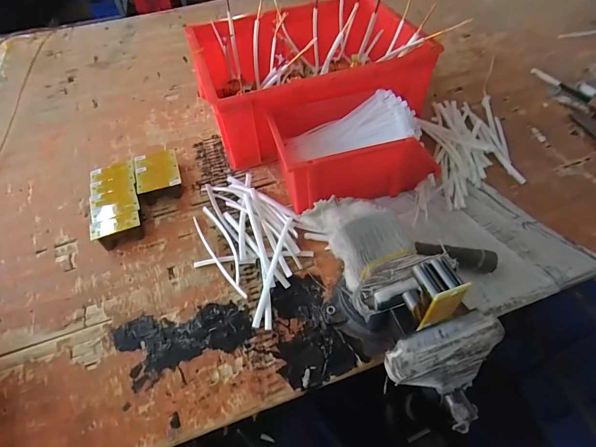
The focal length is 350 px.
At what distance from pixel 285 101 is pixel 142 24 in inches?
34.07

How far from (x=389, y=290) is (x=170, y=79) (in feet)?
2.68

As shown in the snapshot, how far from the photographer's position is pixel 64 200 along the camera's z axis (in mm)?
627

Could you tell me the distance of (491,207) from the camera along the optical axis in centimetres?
57.1

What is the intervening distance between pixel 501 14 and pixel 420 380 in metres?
1.24

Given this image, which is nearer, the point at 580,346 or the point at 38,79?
the point at 580,346

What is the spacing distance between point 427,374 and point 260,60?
64.8cm

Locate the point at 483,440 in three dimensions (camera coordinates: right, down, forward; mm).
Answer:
(563, 662, 1075)

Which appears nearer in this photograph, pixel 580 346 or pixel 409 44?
pixel 409 44

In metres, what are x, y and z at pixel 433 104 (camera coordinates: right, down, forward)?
(0.297, -0.259, 0.772)

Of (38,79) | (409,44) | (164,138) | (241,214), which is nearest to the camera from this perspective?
(241,214)

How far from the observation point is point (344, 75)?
0.60m

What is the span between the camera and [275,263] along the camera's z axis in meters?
0.50

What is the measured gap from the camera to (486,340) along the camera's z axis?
1.026 ft

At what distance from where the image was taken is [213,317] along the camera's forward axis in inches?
18.38

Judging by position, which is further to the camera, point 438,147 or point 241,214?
point 438,147

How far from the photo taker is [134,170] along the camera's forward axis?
0.62 metres

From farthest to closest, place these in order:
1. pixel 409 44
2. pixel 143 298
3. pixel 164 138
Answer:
1. pixel 164 138
2. pixel 409 44
3. pixel 143 298

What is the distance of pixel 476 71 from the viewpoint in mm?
869

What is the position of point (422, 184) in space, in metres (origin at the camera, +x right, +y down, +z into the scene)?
(0.210, -0.065, 0.595)

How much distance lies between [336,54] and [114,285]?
0.68 m

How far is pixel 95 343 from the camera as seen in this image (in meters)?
0.45

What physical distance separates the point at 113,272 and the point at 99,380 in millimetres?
155
